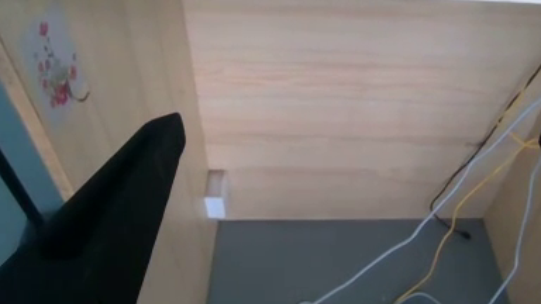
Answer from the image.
The camera is separated from the surface at (265, 55) by 85.6 centimeters.
From where the picture was taken, the surface at (82, 102) is about 41.5 centimeters away.
The straight-line distance between the surface at (500, 214) and the surface at (68, 109) is 103.1 centimeters.
Looking through the camera, the surface at (68, 109) is about 38.8 centimeters away.
